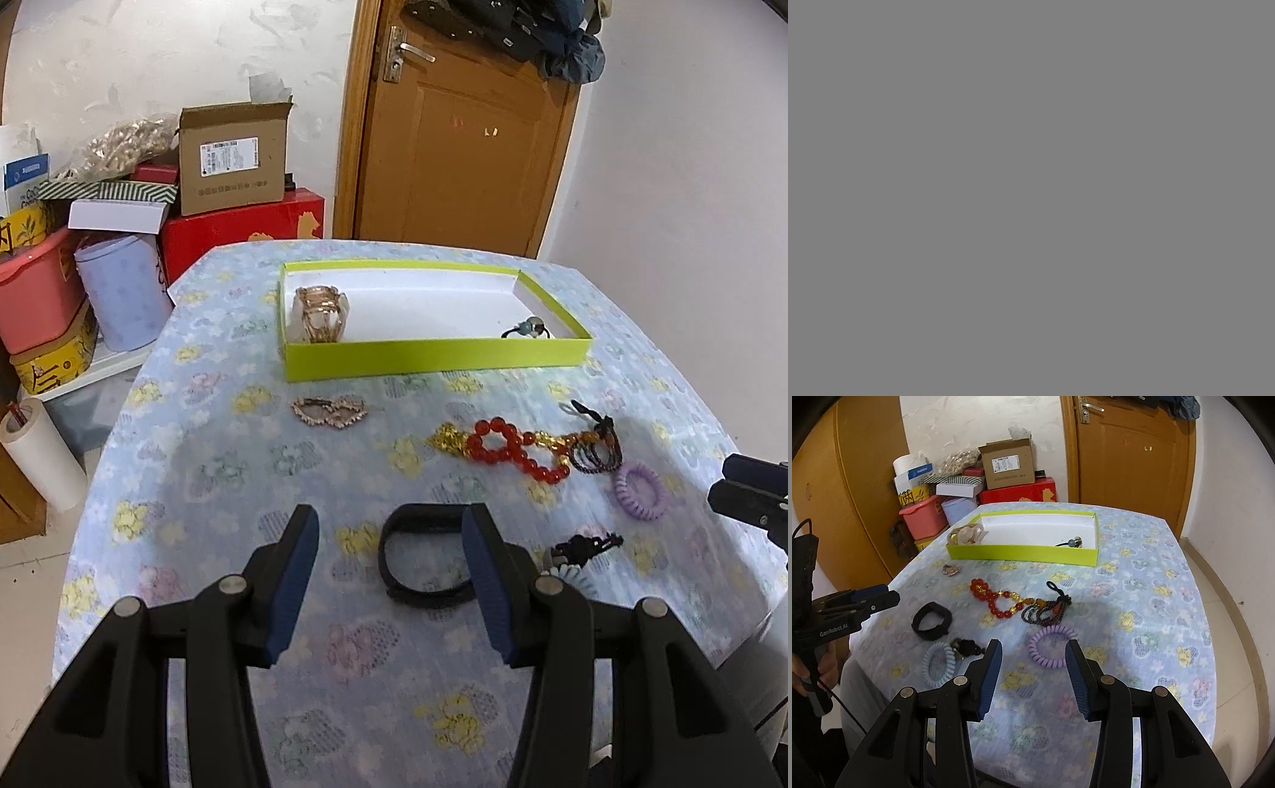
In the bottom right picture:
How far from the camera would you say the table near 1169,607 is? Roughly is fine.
21 cm
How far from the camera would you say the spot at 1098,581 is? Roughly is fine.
26 cm
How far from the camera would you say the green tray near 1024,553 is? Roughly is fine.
29 cm
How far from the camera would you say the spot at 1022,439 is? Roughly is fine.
61 cm
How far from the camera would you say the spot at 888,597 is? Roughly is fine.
16 cm
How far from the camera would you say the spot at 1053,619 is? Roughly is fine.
21 cm
